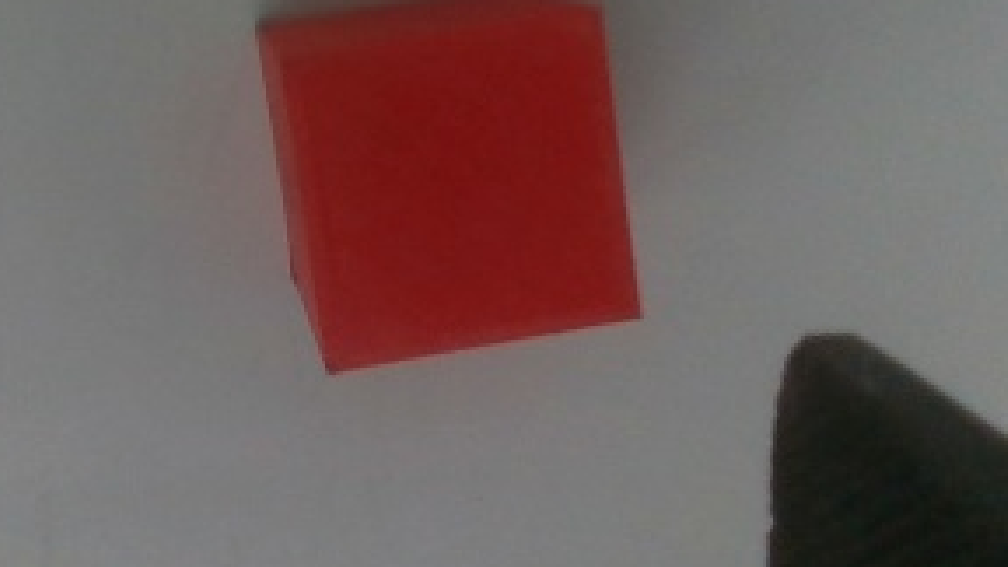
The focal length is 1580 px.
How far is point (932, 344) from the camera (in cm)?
29.4
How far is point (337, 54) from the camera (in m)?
0.230
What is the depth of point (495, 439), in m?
0.288
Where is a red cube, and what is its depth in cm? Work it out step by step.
Location: (446, 173)
Edges: (284, 197), (620, 149)
Apparent span = √((620 − 284)² + (197 − 149)²) = 339 px
True span ≈ 5.0 cm
Distance = focal length × true span ÷ apparent span = 1580 × 5.0 ÷ 339 = 23.3 cm
